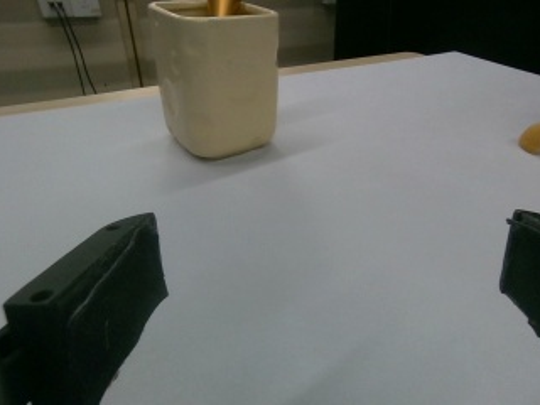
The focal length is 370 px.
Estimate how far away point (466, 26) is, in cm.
117.2
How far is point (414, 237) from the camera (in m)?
0.240
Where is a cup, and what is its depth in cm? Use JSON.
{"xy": [215, 51], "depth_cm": 25.3}
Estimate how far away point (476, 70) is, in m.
0.590
